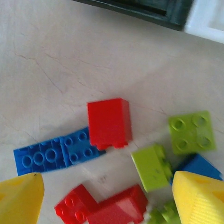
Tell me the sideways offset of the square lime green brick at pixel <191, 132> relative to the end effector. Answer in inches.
It's 2.6 in right.

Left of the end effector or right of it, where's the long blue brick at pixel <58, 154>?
left

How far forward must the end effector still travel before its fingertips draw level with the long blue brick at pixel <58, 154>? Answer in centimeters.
The long blue brick at pixel <58, 154>: 7.9 cm.

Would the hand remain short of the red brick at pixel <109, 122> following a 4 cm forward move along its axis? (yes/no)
Yes.

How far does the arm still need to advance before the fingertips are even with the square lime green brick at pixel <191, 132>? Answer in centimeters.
Approximately 5.5 cm.

